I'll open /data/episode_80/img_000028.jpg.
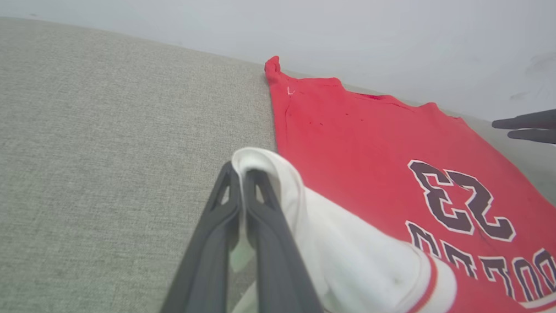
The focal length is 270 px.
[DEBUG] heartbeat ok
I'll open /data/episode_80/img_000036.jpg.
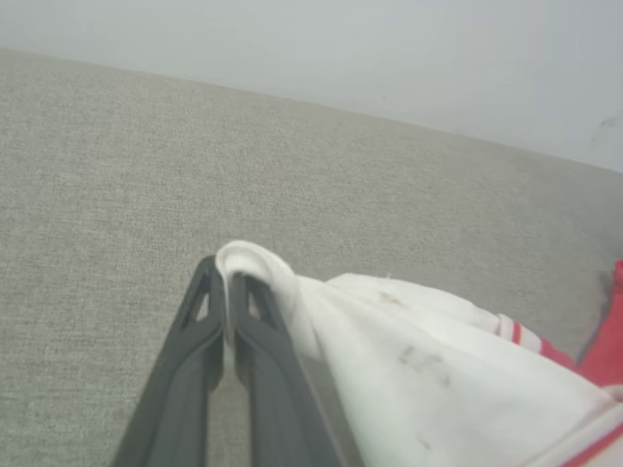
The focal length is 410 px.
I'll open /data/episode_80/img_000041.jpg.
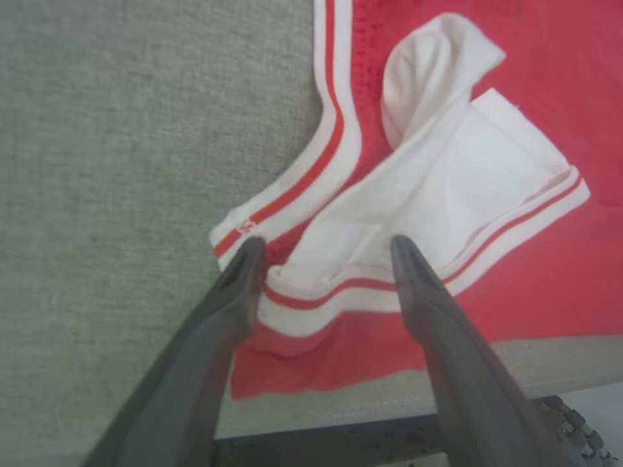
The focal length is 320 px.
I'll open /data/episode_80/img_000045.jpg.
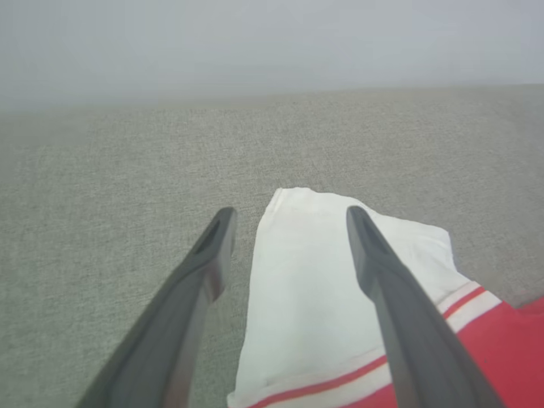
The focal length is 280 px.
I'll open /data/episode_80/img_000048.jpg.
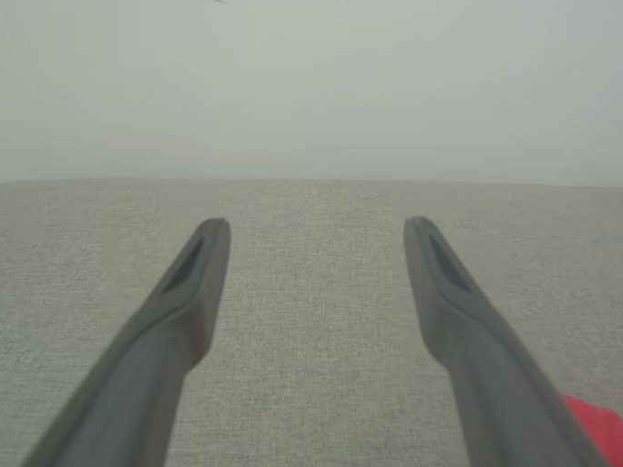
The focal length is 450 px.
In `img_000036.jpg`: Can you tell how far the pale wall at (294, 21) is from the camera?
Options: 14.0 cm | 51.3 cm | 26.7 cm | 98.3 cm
51.3 cm
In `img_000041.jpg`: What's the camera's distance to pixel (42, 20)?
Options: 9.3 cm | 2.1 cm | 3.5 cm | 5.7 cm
9.3 cm
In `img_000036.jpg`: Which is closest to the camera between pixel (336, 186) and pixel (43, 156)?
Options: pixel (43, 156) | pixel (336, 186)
pixel (43, 156)
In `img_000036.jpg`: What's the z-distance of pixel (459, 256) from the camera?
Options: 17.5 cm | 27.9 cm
27.9 cm
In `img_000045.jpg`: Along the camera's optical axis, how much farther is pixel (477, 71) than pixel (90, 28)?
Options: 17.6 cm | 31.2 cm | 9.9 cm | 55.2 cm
17.6 cm
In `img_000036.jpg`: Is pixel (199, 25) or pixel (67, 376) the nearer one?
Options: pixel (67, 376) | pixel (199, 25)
pixel (67, 376)
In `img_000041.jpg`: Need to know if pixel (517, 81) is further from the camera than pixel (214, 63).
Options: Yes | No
Yes
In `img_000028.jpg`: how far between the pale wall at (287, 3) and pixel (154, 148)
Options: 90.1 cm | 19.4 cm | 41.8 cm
41.8 cm
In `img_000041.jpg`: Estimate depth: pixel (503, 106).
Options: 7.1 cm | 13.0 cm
13.0 cm
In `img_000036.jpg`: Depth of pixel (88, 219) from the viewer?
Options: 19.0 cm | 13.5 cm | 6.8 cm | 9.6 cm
19.0 cm
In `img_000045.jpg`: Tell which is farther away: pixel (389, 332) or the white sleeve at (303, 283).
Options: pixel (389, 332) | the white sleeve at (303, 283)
the white sleeve at (303, 283)
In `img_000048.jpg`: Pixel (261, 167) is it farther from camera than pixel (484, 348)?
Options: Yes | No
Yes
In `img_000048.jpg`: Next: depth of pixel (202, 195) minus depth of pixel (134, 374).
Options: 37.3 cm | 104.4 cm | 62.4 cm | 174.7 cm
37.3 cm
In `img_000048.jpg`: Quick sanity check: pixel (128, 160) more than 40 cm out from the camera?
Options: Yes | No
Yes
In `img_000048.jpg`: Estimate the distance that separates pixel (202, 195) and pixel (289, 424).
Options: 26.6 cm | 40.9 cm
26.6 cm
